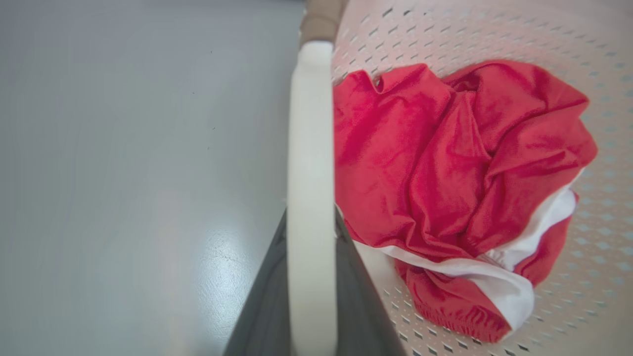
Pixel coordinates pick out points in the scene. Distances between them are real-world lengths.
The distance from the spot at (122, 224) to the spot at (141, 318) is 11.2cm.
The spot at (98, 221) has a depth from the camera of 29.8cm.
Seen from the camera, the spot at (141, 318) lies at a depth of 26.2cm.
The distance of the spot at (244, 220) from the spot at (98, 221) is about 19.0cm.
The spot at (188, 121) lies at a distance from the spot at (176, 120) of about 1.5cm.
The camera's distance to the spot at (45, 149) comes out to 28.7cm.
